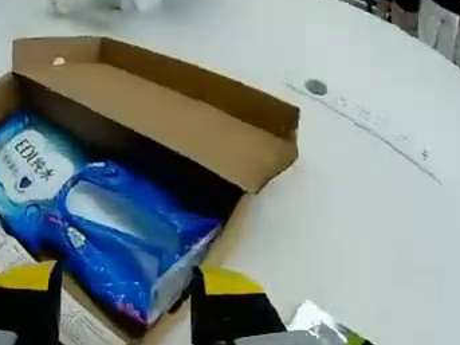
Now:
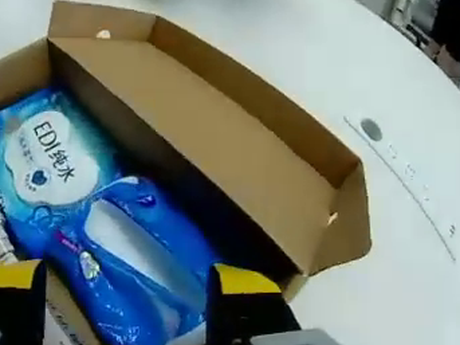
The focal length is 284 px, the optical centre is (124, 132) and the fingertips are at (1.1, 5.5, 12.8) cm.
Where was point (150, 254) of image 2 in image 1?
[123, 213]
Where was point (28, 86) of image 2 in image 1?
[4, 114]
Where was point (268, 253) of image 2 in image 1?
[220, 190]
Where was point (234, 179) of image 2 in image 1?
[185, 144]
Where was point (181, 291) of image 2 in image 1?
[154, 237]
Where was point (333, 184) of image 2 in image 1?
[276, 135]
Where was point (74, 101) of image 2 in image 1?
[44, 119]
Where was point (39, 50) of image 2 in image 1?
[8, 82]
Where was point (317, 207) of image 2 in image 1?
[261, 151]
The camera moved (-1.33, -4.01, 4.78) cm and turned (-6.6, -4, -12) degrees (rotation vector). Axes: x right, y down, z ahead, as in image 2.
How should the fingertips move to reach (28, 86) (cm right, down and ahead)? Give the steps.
Match in image 1: (4, 114)
Lens distortion: small
Corrected for the turn = (4, 114) rotated by (6.6, 4, 12) degrees = (34, 59)
Parallax in y = 59 - 86 = -27 px
Pixels from centre = 59 - 132 = -73 px
Depth = (focal length * move down - pixels from centre * move ahead) / parallax = (284 * (-4.01) - (-73) * 4.78) / (-27) = (-1138.84 - (-348.94)) / (-27) = -789.9 / (-27) = 29.3 cm
Right of the camera: about -10.4 cm
Down from the camera: about -5.0 cm
From the fingertips = (right, down, depth) - fingertips = (-10.4, -5.0, 29.3) - (1.1, 5.5, 12.8) = (-11.5, -10.5, 16.5) cm
Between the fingers? no
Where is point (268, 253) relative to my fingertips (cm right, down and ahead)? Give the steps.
Match in image 1: (220, 190)
Lens distortion: too large to triangulate
Depth: about 13.8 cm
Right of the camera: about 8.3 cm
Down from the camera: about 6.9 cm
From the fingertips = (right, down, depth) - fingertips = (8.3, 6.9, 13.8) - (1.1, 5.5, 12.8) = (7.2, 1.4, 1.0) cm
Between the fingers? no
